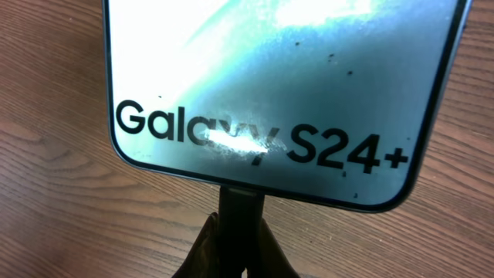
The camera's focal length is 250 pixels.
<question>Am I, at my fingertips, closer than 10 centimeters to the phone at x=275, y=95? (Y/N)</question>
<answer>Y</answer>
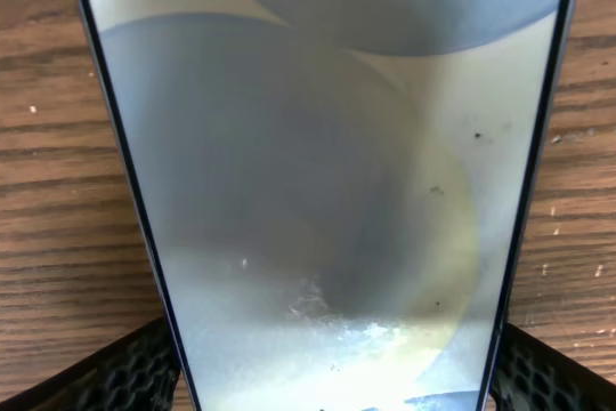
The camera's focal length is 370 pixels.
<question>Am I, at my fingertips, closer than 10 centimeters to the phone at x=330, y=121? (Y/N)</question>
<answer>Y</answer>
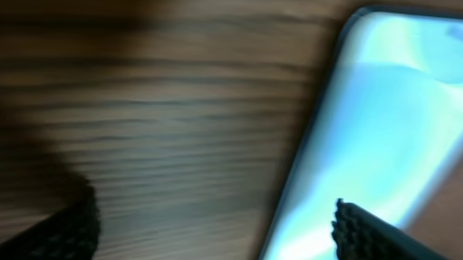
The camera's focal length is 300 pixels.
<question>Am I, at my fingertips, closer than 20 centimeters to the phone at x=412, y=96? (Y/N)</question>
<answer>Y</answer>
